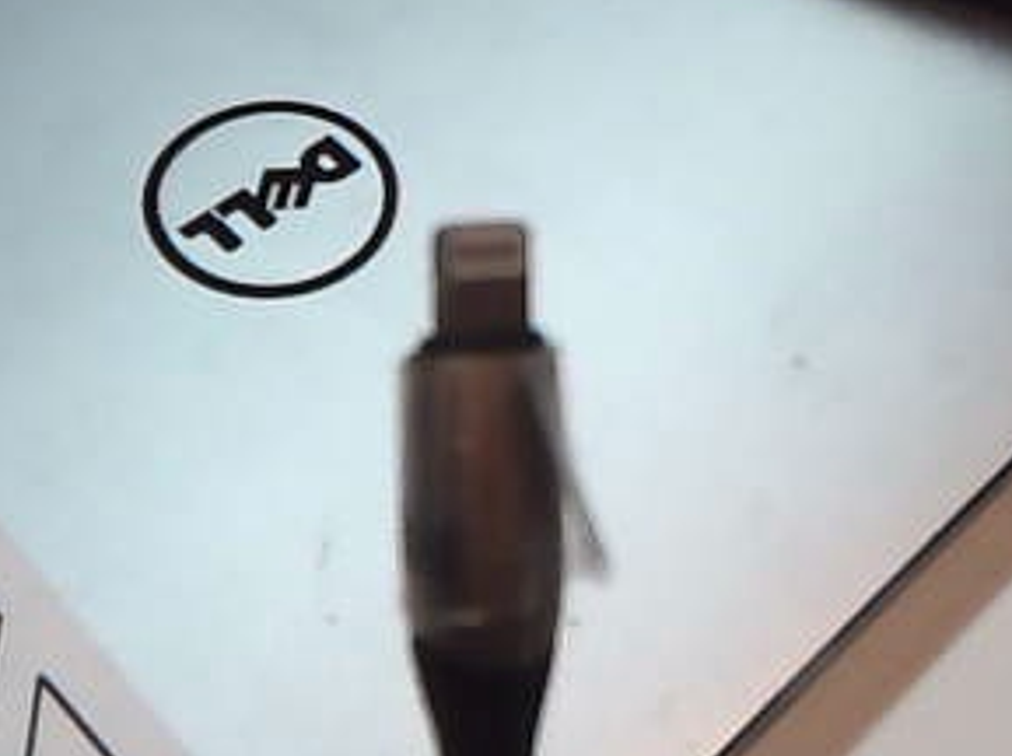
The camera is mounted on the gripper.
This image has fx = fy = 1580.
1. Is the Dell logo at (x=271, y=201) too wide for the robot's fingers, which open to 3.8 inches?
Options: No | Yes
No
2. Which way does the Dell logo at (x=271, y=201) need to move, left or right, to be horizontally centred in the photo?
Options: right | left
right
